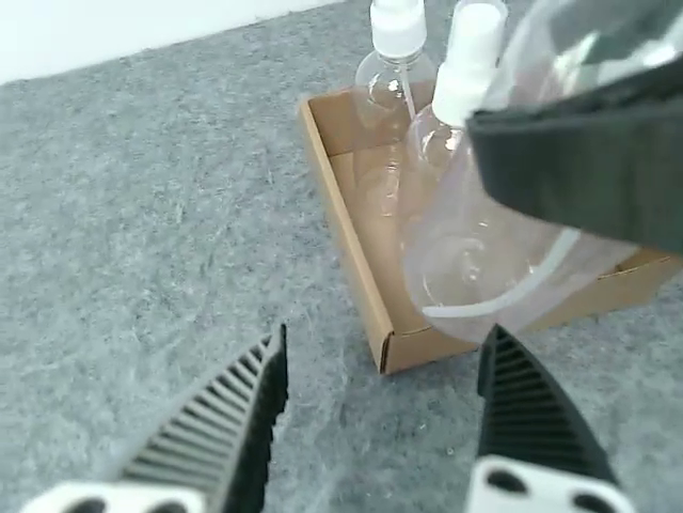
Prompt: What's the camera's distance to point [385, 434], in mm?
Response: I'd estimate 228 mm.

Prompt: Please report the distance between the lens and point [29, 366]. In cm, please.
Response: 26.1 cm, roughly.

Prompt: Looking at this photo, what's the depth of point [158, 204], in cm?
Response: 30.6 cm from the camera.

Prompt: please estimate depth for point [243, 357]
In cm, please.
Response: Depth: 11.2 cm.

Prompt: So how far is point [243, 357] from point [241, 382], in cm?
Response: Best guess: 1.0 cm.

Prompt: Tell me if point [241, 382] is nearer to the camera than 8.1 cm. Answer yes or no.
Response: no

